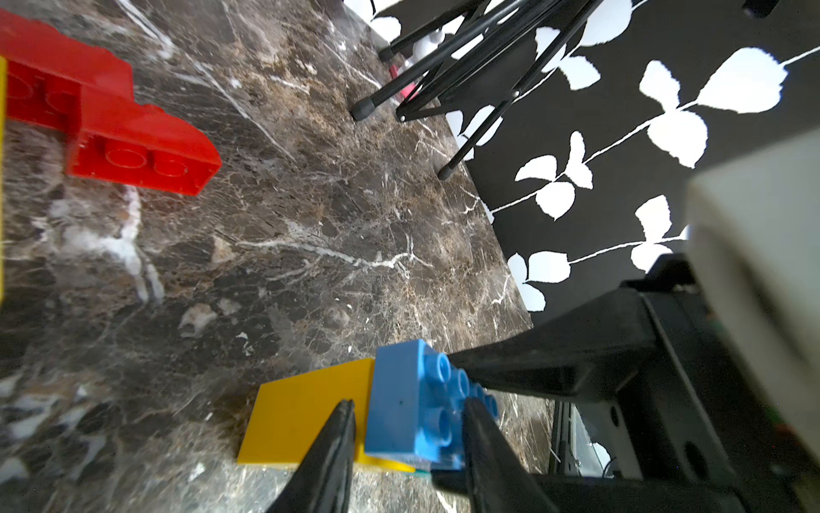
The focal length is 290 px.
The gripper's vertical error to the blue brick, expressed in its own frame, is 15 mm up.
Lining my fingers up with the blue brick takes a sideways move of 5 mm right.
